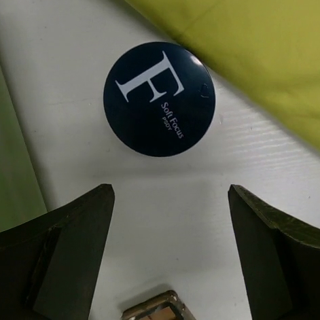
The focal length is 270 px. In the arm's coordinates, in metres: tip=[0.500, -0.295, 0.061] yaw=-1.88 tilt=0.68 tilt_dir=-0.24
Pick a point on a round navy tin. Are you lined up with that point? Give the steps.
Round navy tin: at (159, 99)
Going straight down, the gripper lands at: (175, 173)
Error right in the picture ~ -0.006 m
Error up in the picture ~ 0.049 m
Picture right, in the arm's axes = (cos(yaw), sin(yaw)) = (cos(-1.88), sin(-1.88)) = (-0.304, -0.953)
Picture up, in the arm's axes = (-sin(yaw), cos(yaw)) = (0.953, -0.304)
Move = error right * picture right + error up * picture up = -0.006 * (-0.304, -0.953) + 0.049 * (0.953, -0.304) = (0.049, -0.009) m
Goal = tip + move = (0.500, -0.295) + (0.049, -0.009) = (0.549, -0.304) m
Length of the move = sqrt(0.049**2 + (-0.009)**2) = 0.050 m
Lined up (within 0.02 m)? 0.050 >= 0.02, so no
